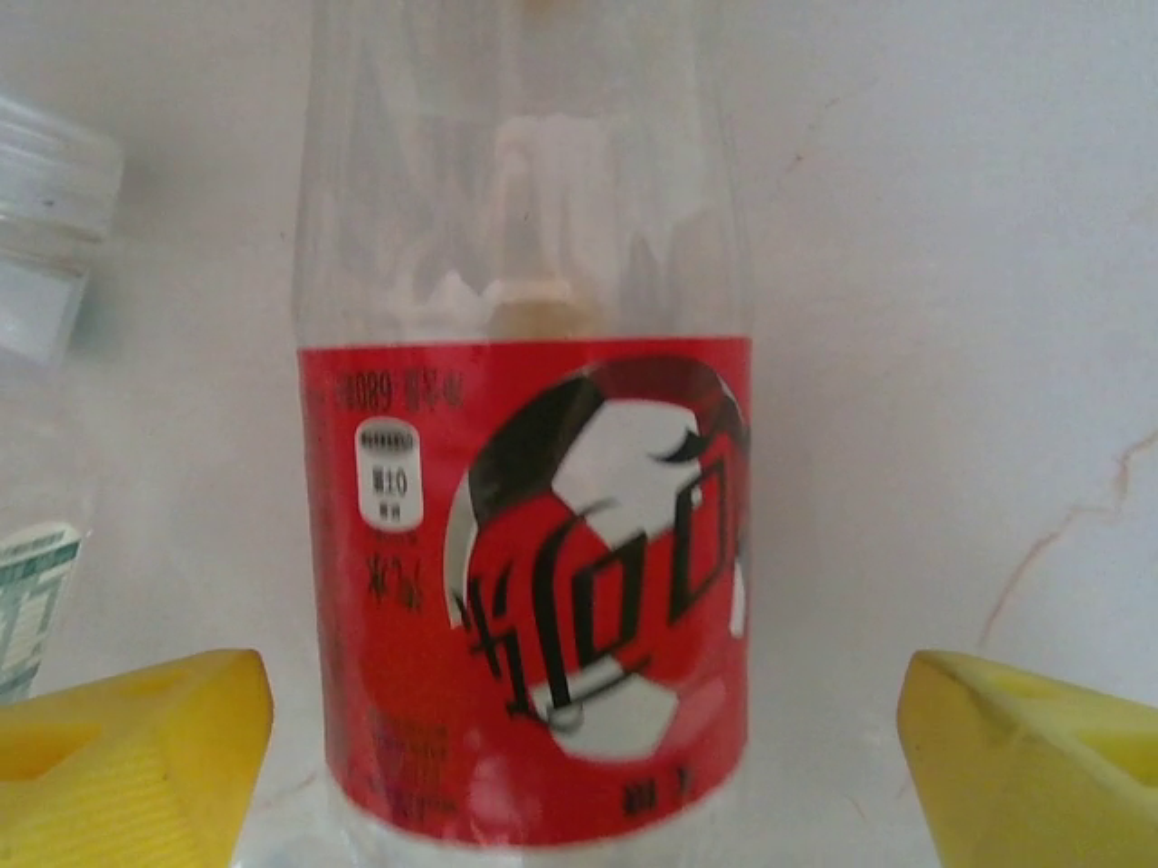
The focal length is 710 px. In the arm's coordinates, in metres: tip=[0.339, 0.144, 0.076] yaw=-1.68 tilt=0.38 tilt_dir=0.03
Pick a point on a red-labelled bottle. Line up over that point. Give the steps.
Red-labelled bottle: at (525, 577)
Spot straight below the gripper: (585, 687)
Error right in the picture ~ -0.008 m
Error up in the picture ~ 0.016 m
Picture right, in the arm's axes = (cos(yaw), sin(yaw)) = (cos(-1.68), sin(-1.68)) = (-0.109, -0.994)
Picture up, in the arm's axes = (-sin(yaw), cos(yaw)) = (0.994, -0.109)
Move = error right * picture right + error up * picture up = -0.008 * (-0.109, -0.994) + 0.016 * (0.994, -0.109) = (0.017, 0.006) m
Goal = tip + move = (0.339, 0.144) + (0.017, 0.006) = (0.356, 0.150) m
Distance to move = sqrt(0.017**2 + 0.006**2) = 0.018 m
Lined up to begin with (within 0.02 m)? 0.018 < 0.02, so yes
